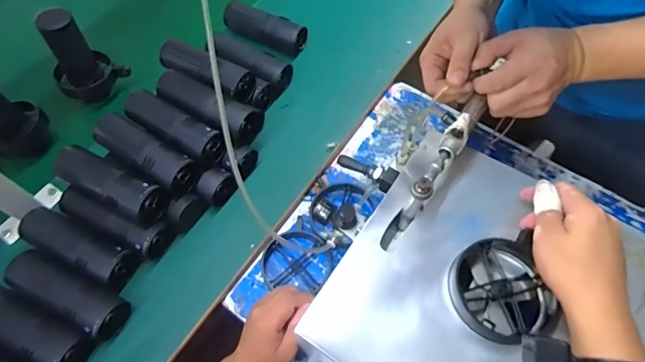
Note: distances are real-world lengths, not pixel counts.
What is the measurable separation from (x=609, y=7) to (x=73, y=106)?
32.59 inches

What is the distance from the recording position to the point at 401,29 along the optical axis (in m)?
0.803

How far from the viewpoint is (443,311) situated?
0.412m

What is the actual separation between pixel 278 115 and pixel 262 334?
37.4cm

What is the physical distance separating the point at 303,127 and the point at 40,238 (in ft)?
1.388

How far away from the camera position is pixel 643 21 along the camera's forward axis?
42.2 cm

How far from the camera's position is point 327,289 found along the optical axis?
42.8cm

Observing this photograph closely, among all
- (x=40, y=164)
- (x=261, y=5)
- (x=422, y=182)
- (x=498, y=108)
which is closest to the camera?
(x=422, y=182)

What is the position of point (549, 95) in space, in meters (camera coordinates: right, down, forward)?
(0.250, -0.095, 0.446)

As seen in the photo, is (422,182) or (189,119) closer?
(422,182)

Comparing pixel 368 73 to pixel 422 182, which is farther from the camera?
pixel 368 73

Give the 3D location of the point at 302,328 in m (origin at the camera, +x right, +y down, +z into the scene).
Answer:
(-0.020, 0.149, 0.410)

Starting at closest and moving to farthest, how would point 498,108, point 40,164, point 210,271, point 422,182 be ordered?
point 422,182 → point 498,108 → point 210,271 → point 40,164

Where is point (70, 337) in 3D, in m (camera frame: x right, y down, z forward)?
(-0.312, 0.193, 0.491)

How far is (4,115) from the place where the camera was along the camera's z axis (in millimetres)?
632

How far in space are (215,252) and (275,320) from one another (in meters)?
0.182

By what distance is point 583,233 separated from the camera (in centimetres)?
36.4

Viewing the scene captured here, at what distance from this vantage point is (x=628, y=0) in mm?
442

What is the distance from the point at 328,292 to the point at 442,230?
5.71 inches

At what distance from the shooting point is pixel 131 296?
0.555m

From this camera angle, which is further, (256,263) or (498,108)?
(256,263)

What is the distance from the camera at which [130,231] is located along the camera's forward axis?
552mm

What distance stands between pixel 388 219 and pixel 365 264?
5.9cm
